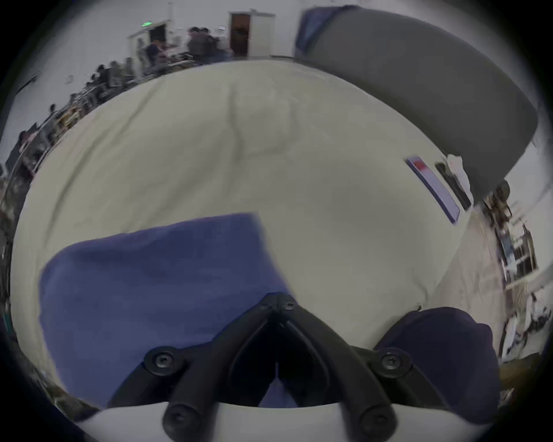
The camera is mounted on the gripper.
Of the surface at (179, 116) and the surface at (185, 214), nearest the camera position is the surface at (185, 214).
Going straight from the surface at (169, 136) to the surface at (179, 116) covers 8.5 cm.
The camera is separated from the surface at (258, 92) by 34.2 cm.
Relative to the camera, the surface at (377, 270) sits at a depth of 14.8 cm.
Taking depth into account, the surface at (258, 92) and the surface at (185, 214) are 38.3 cm apart.
Between the surface at (173, 171) and the surface at (169, 136), the object deeper in the scene is the surface at (169, 136).
From the viewpoint of this photo, the surface at (156, 255) is 9.2 cm away.
